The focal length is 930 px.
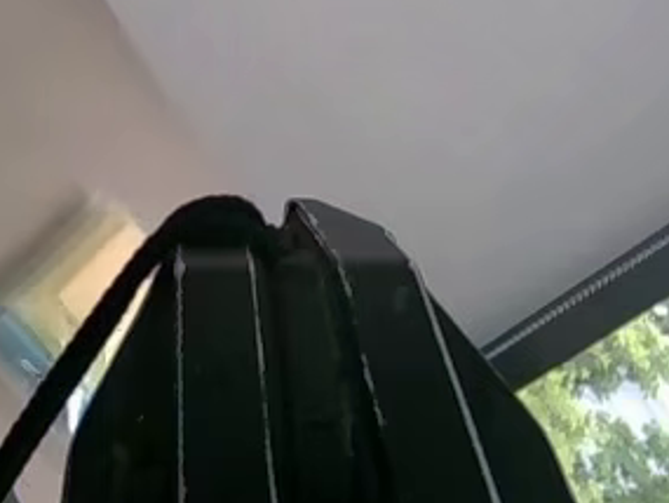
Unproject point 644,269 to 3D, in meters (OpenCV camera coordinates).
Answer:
(0.270, 0.012, 0.893)

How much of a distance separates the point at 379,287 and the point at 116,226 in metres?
0.47

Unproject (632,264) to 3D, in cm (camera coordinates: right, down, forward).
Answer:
(26.1, 0.8, 89.7)

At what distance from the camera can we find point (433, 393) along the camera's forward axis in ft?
0.22

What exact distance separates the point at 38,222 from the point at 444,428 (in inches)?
17.28

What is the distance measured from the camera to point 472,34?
811 millimetres

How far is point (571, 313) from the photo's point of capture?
902 millimetres

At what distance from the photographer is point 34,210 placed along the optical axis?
476 mm

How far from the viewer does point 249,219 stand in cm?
9.3

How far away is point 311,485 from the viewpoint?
67 mm

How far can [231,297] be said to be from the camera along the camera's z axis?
0.07m

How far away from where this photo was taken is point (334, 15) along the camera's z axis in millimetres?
792

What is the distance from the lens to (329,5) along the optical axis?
0.79 meters

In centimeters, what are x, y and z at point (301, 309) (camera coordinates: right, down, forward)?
(-0.3, 0.5, 7.8)

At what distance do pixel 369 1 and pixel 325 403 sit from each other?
0.76 m
